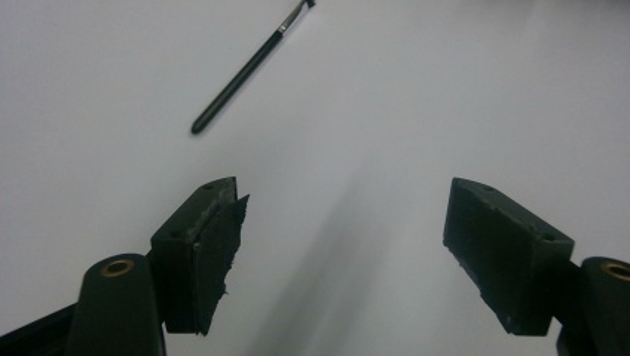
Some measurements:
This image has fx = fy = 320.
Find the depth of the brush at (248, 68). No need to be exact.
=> 23 cm
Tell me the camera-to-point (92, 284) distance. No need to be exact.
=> 6 cm
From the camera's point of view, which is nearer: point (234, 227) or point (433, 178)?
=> point (234, 227)
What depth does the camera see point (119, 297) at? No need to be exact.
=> 6 cm
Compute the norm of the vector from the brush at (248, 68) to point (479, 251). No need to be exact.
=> 20 cm
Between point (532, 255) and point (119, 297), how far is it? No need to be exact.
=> 8 cm
